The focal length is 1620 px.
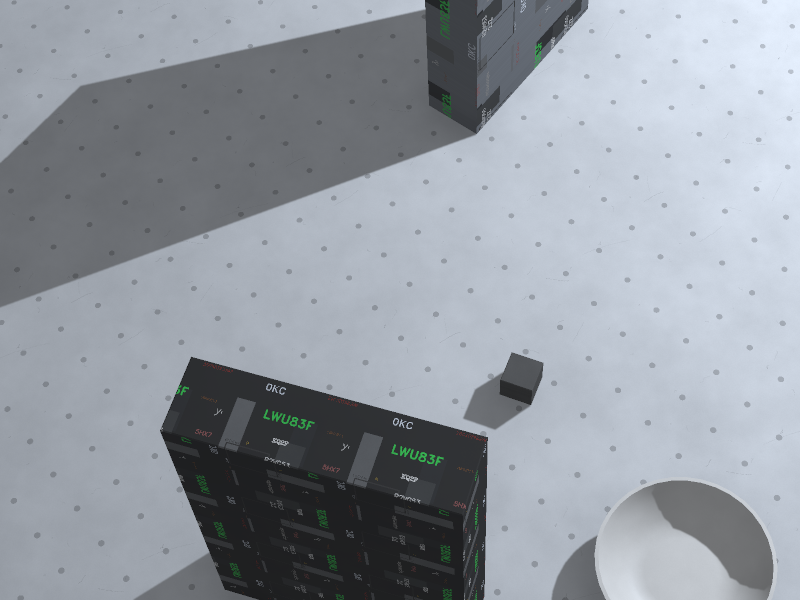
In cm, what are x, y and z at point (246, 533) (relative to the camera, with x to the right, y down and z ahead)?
(-11.0, 16.7, 115.4)

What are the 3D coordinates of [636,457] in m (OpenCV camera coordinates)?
(0.196, 0.131, 1.340)

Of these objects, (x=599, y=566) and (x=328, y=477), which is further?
(x=599, y=566)

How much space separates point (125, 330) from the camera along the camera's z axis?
141.7 cm

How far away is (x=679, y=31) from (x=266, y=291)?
1.563ft

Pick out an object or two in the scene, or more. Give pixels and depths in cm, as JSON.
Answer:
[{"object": "block", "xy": [521, 378], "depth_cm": 134.8}]

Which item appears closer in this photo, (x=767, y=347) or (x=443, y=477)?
(x=443, y=477)

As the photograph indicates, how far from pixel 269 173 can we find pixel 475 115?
197 mm

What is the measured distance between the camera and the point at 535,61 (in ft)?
5.010

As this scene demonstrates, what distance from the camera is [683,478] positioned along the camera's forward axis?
1.294m

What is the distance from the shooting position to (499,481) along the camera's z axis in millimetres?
1334

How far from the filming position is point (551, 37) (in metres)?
1.528

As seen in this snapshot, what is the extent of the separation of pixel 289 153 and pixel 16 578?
45.9 centimetres

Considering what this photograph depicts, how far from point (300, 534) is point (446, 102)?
0.522 meters

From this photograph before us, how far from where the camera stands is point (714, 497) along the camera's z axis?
1.294 metres

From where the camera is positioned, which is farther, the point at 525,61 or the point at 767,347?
the point at 525,61

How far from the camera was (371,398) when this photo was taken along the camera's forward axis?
137.5 centimetres

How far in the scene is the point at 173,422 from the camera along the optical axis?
1.029m
